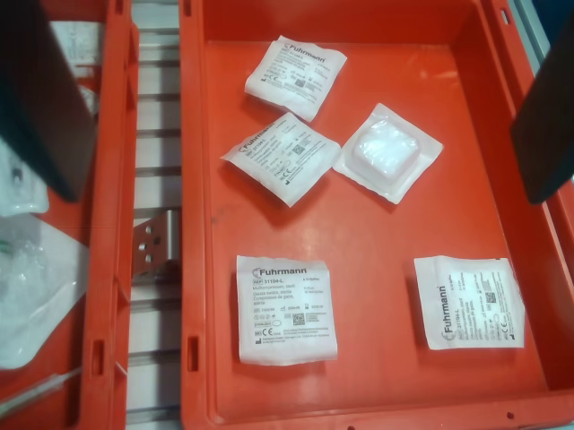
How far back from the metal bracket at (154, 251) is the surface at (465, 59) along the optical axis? 5.5 in
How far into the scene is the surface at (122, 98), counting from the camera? 16.5 in
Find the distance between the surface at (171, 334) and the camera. 16.4 in
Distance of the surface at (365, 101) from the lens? 21.0 in
